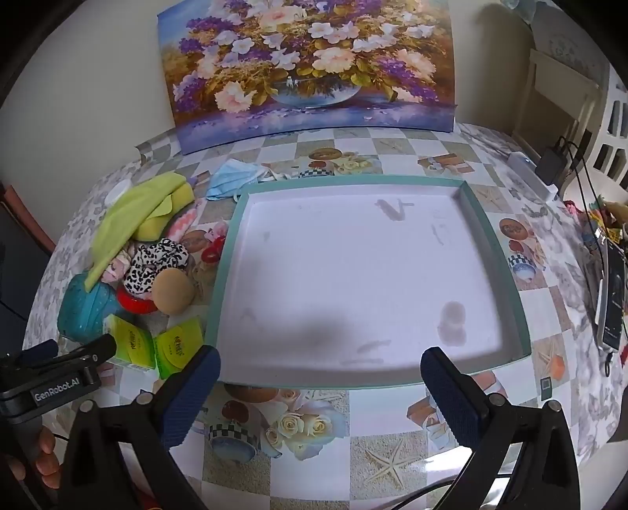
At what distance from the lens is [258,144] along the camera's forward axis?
39.9cm

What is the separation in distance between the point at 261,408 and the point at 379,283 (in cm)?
15.9

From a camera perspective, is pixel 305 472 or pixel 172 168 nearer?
pixel 305 472

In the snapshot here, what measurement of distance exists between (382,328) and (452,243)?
132mm

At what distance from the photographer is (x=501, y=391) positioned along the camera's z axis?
159mm

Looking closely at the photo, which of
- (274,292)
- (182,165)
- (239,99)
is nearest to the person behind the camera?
(274,292)

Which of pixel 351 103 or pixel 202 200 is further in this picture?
pixel 351 103

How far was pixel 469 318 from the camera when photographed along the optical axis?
0.199 m

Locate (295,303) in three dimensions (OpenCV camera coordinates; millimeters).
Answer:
(-21, 26, 227)

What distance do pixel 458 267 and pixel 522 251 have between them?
118 mm

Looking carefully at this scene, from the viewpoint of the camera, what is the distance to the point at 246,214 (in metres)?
0.284

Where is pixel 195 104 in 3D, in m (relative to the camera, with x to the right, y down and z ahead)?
(-0.252, -0.353, 0.355)

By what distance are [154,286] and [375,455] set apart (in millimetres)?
267

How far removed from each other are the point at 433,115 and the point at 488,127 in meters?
0.221

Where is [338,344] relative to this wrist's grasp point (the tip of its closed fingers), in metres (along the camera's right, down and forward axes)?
(0.017, 0.023, 0.074)

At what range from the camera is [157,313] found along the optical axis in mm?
240

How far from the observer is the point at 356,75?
32.3 cm

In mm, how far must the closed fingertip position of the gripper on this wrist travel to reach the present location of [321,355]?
78

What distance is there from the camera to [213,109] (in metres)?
0.368

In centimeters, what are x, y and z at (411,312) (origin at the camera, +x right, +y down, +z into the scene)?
(8.6, 3.4, 21.0)

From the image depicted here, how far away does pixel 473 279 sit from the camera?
0.218 meters

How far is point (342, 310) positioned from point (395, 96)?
1.346 feet

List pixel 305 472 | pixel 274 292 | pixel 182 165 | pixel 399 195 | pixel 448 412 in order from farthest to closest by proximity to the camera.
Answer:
1. pixel 182 165
2. pixel 399 195
3. pixel 274 292
4. pixel 305 472
5. pixel 448 412

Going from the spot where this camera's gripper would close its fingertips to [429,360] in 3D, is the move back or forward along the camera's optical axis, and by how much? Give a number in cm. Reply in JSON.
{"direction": "back", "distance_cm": 3.9}

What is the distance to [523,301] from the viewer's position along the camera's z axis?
0.199 metres

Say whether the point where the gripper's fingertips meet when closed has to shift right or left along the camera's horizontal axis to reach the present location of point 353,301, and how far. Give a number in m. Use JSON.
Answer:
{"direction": "right", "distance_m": 0.032}

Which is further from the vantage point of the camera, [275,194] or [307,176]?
[307,176]
